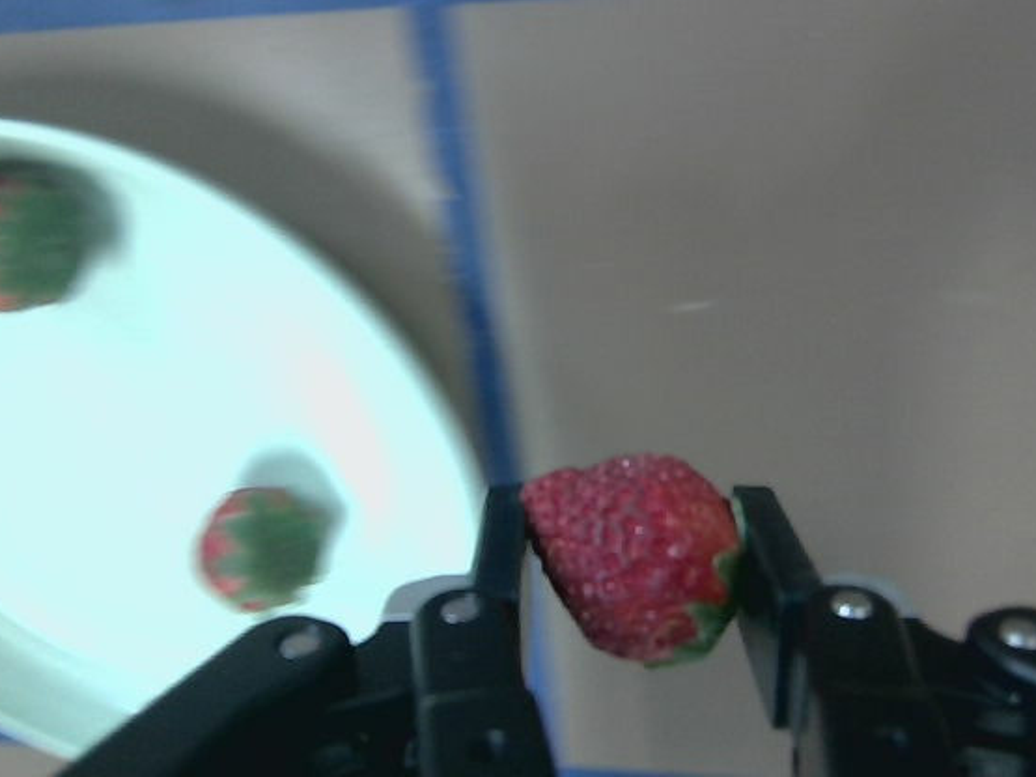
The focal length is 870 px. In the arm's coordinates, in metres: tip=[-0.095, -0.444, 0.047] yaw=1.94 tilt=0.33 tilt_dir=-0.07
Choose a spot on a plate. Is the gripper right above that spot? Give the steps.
Plate: pixel (208, 365)
Going straight down, the gripper lands at: (655, 378)
Error right in the image ≈ -0.109 m
Error up in the image ≈ 0.000 m
Image right, in the arm's axes = (cos(yaw), sin(yaw)) = (cos(1.94), sin(1.94)) = (-0.361, 0.933)
Image up, in the arm's axes = (-sin(yaw), cos(yaw)) = (-0.933, -0.361)
Move = error right × image right + error up × image up = -0.109 × (-0.361, 0.933) + 0.000 × (-0.933, -0.361) = (0.039, -0.102) m
Target = tip + move = (-0.095, -0.444) + (0.039, -0.102) = (-0.056, -0.546) m
Length of the move = √(0.039² + (-0.102)²) = 0.109 m
Lined up (within 0.02 m)? 0.109 ≥ 0.02, so no
